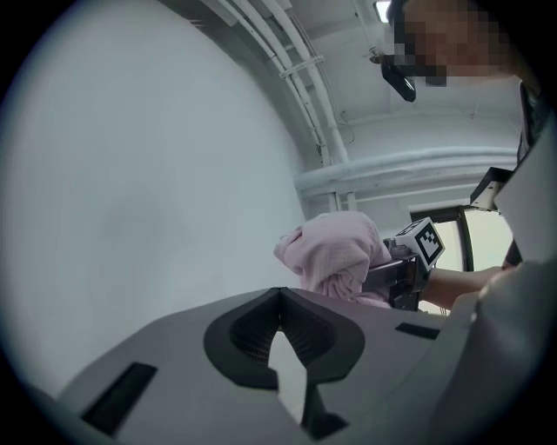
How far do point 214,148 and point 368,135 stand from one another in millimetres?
1943

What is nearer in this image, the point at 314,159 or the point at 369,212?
the point at 369,212

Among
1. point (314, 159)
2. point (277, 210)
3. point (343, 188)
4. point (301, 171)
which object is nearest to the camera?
point (277, 210)

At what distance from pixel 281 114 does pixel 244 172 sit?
1166 mm

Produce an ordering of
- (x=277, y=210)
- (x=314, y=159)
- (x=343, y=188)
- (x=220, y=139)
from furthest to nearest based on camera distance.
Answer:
(x=314, y=159) → (x=343, y=188) → (x=277, y=210) → (x=220, y=139)

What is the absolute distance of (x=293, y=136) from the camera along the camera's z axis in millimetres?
1490

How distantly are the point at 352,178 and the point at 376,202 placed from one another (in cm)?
46.5

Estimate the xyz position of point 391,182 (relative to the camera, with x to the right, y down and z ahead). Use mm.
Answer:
(1106, -404, 1028)

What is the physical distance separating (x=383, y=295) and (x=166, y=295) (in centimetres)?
51.2

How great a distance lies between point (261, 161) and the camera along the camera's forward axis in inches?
32.13

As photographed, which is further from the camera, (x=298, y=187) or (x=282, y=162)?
(x=298, y=187)

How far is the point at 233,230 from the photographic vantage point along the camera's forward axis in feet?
1.859

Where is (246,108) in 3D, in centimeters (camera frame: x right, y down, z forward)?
(-21.9, -79.5, 71.3)

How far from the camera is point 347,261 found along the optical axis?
101 millimetres

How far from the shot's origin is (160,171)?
31.4 centimetres

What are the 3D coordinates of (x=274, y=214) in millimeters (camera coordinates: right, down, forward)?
(-28, -65, 888)

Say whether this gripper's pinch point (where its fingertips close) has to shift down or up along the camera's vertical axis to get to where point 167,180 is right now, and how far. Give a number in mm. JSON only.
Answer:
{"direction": "up", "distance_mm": 193}

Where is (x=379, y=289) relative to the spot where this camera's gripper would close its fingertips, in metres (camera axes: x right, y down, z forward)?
(0.117, 0.028, 0.018)

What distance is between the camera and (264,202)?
0.795 m

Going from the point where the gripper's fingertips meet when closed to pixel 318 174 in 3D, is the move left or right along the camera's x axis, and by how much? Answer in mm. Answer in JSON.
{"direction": "right", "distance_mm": 367}

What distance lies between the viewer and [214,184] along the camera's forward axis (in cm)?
49.9

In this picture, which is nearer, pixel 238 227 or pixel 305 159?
pixel 238 227

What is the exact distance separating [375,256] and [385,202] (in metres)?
1.582

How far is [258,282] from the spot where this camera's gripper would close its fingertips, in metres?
0.628

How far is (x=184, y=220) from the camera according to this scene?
1.250 ft

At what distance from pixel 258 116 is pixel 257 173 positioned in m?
0.524

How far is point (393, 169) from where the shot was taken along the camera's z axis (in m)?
0.884
